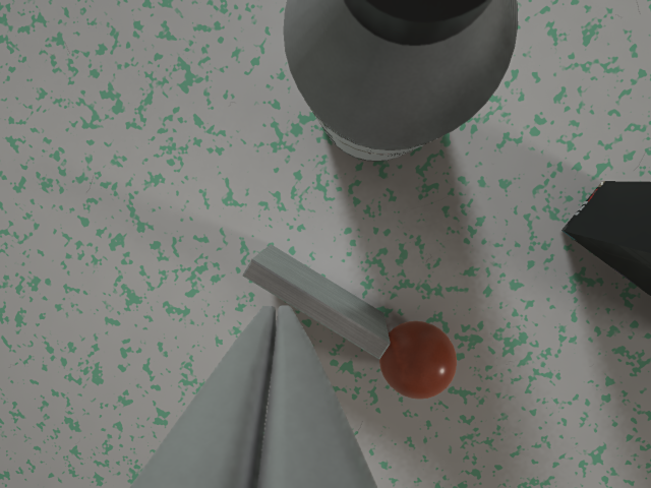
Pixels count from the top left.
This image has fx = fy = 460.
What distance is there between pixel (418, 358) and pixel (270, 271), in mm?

82 mm

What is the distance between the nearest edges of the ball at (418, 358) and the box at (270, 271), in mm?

4 mm

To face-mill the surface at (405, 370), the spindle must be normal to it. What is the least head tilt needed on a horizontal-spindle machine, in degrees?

65°

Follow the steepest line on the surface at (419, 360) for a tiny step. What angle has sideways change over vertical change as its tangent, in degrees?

69°

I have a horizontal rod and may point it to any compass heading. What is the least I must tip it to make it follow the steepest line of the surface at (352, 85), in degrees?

63°

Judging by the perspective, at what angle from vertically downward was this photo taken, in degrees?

9°

